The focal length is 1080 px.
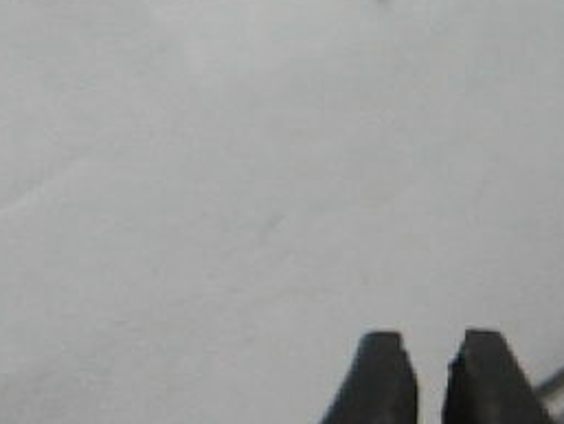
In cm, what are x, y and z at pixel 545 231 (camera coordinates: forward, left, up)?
(25.6, -6.3, -0.5)

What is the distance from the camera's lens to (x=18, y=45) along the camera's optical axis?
0.528 ft

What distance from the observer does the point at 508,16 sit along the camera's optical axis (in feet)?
0.693

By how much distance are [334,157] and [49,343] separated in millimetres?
59

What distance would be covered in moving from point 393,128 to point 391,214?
21 millimetres

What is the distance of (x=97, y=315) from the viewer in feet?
0.637

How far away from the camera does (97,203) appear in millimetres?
182

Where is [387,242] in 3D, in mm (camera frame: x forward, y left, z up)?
(226, -22, -6)

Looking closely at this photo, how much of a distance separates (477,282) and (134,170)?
10.0 cm

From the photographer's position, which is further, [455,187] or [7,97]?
[455,187]

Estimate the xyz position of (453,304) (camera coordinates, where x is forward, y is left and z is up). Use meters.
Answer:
(0.250, -0.039, -0.021)

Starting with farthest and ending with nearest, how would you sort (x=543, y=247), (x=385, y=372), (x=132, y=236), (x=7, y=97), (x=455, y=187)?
1. (x=543, y=247)
2. (x=455, y=187)
3. (x=132, y=236)
4. (x=7, y=97)
5. (x=385, y=372)

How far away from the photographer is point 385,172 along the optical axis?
21.5 centimetres

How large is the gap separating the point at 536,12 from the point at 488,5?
0.58 inches

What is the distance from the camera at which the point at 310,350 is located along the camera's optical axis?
0.230 metres

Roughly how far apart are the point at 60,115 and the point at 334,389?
0.099 m

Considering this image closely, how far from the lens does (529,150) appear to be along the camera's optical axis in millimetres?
237

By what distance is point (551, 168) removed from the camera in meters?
0.245

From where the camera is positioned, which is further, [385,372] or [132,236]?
[132,236]

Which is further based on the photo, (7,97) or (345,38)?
(345,38)

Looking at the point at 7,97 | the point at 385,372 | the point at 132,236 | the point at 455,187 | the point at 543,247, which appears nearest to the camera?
the point at 385,372

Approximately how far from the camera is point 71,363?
196mm

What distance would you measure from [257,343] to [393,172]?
43mm
